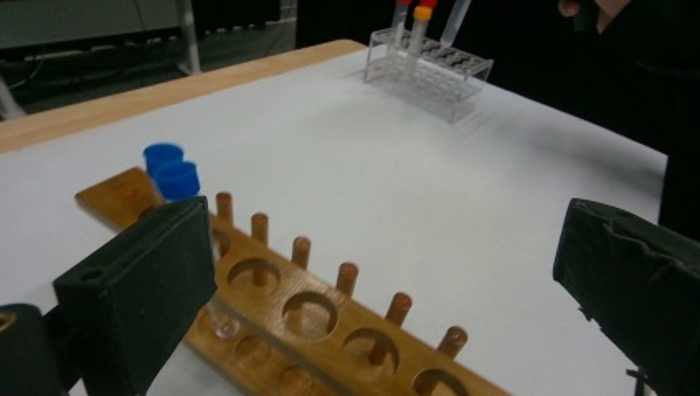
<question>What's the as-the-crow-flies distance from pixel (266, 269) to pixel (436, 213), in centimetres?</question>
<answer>21.1 cm.</answer>
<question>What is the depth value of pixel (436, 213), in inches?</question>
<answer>13.5 in.</answer>
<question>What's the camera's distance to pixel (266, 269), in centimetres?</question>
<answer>17.2 cm.</answer>
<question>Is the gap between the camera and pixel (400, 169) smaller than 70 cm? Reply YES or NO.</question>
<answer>YES.</answer>
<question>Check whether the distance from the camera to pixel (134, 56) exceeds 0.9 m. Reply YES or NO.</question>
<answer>YES.</answer>
